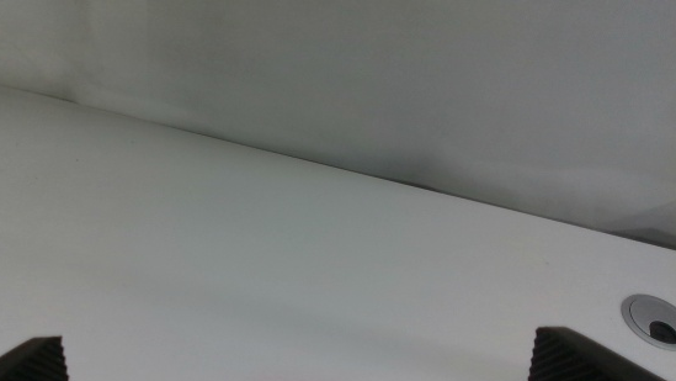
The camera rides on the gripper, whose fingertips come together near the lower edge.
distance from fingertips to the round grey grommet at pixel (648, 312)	441 mm
